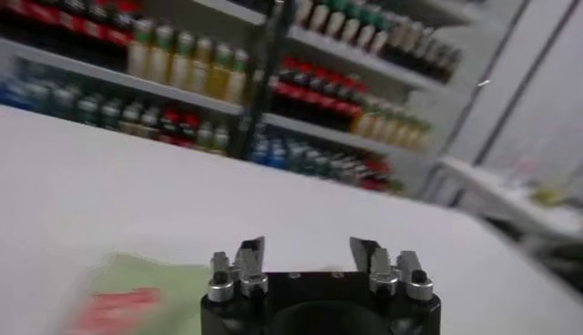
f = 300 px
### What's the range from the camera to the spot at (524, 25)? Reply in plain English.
I'd estimate 6.5 ft.

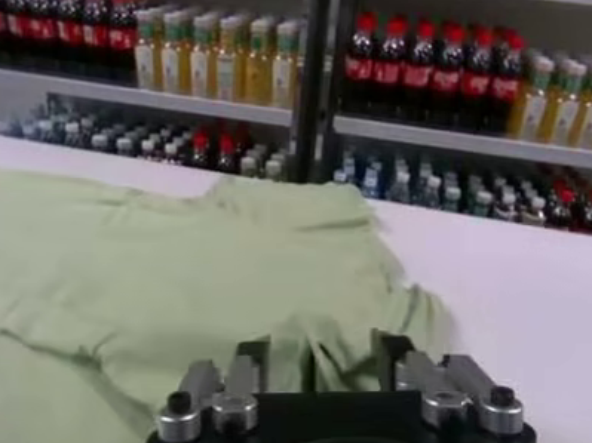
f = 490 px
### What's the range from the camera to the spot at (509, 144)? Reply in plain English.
I'd estimate 3.9 ft.

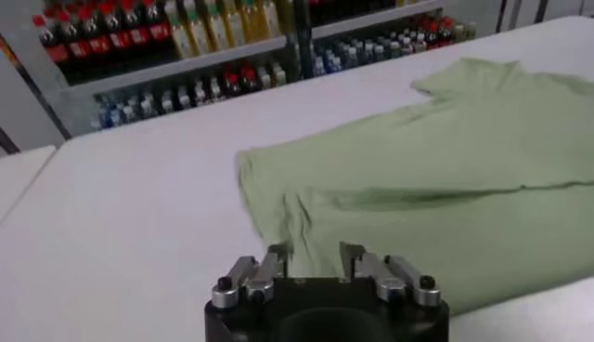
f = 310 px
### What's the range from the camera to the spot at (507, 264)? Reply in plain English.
I'd estimate 0.9 ft.

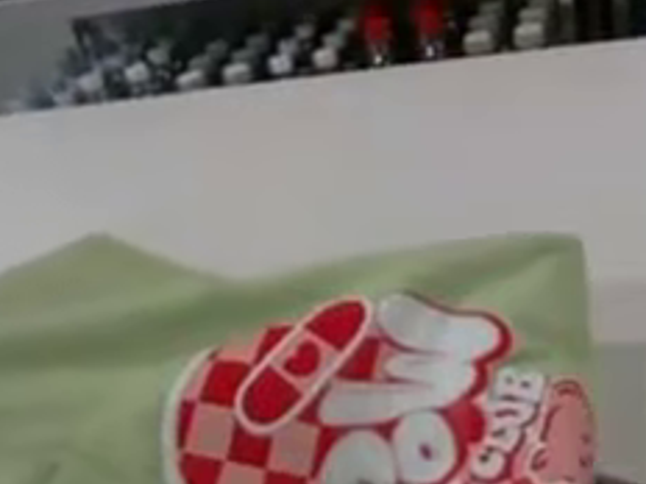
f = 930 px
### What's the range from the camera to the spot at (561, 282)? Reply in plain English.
I'd estimate 0.9 ft.

